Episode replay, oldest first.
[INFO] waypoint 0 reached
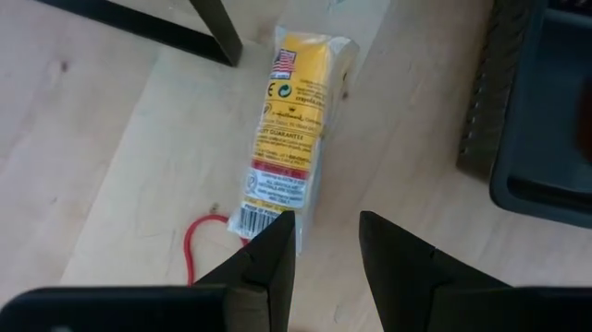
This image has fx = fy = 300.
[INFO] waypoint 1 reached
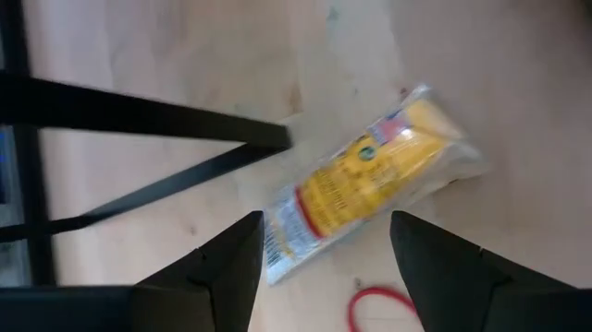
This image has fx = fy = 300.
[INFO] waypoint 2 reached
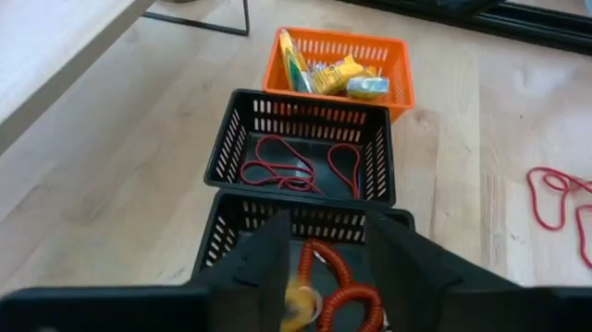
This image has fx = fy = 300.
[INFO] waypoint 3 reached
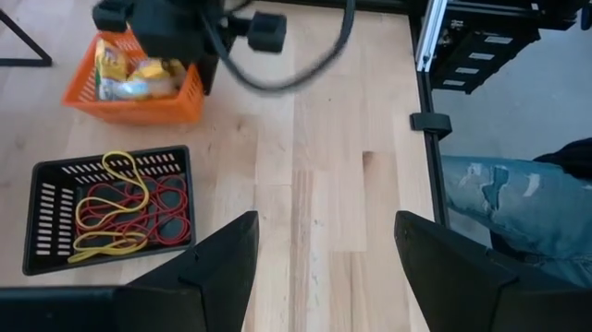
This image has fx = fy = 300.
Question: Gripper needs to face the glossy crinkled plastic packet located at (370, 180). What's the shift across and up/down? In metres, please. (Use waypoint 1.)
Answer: 0.015 m right and 0.016 m up.

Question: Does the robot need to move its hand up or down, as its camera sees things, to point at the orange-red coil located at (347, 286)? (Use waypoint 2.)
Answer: Down.

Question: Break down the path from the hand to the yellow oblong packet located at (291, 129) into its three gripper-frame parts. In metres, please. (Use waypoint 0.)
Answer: 0.013 m left, 0.029 m up and 0.024 m forward.

